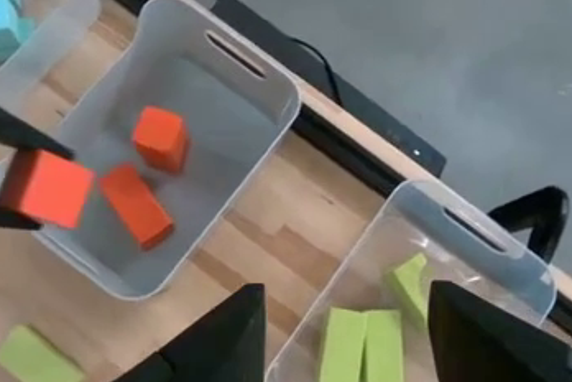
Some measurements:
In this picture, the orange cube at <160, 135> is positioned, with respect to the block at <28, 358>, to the right.
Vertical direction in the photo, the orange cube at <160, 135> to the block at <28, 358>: down.
